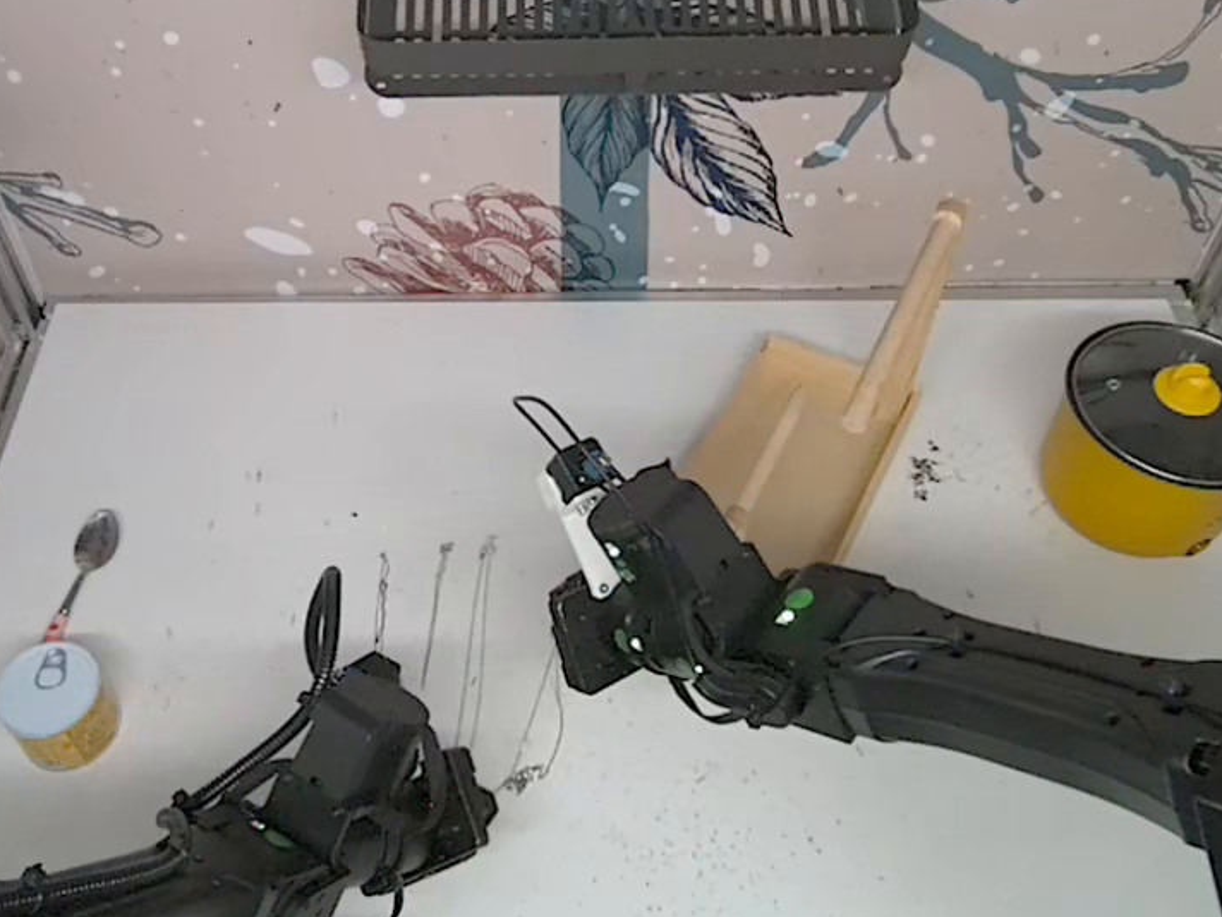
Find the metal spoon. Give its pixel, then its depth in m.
(96, 538), 1.035 m
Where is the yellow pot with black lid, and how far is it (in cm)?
(1164, 431), 97.1 cm
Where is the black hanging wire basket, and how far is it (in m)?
(562, 0), 1.069 m
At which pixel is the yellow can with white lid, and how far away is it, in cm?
(50, 698), 90.7 cm
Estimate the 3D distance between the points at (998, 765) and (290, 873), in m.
0.357
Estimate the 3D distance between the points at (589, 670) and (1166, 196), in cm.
79.6
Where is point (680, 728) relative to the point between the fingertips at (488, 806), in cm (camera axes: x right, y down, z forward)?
14.3, -4.3, 4.6
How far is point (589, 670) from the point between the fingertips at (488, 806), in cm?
19.2
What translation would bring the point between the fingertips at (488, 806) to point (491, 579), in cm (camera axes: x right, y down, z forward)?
-0.4, -14.4, 13.7
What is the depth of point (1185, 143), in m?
1.146
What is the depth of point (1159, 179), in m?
1.176
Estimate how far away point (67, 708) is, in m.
0.907
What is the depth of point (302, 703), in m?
0.711
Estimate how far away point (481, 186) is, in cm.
118.1
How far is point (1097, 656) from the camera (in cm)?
54.2
